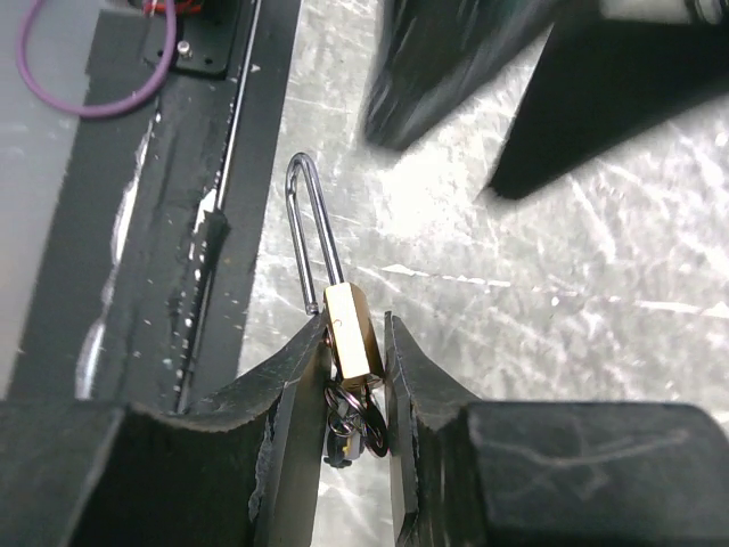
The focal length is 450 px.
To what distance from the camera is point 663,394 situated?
37.8 centimetres

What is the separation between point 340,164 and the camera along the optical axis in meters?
0.388

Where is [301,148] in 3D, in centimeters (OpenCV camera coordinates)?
(-6.2, -10.6, 38.7)

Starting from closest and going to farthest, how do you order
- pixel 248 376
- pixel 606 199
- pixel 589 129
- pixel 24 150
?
pixel 248 376 → pixel 589 129 → pixel 24 150 → pixel 606 199

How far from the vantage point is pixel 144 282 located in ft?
1.122

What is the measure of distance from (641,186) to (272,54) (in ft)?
1.206

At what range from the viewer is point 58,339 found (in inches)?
12.75

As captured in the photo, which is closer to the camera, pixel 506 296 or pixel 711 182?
pixel 506 296

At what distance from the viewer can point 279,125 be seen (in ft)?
1.284

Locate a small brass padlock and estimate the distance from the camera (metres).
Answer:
(352, 333), 0.120 metres

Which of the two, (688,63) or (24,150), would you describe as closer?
(688,63)

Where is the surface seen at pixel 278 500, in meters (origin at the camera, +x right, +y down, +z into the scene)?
(-0.016, 0.040, 0.077)

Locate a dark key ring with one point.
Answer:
(347, 424)

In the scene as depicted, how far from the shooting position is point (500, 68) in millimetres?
96

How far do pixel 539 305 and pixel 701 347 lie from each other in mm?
154

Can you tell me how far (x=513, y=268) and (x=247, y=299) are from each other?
0.224 meters

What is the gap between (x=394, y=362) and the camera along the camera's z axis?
10.4 cm

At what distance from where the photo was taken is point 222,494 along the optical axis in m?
0.057

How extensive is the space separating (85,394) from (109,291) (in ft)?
0.250
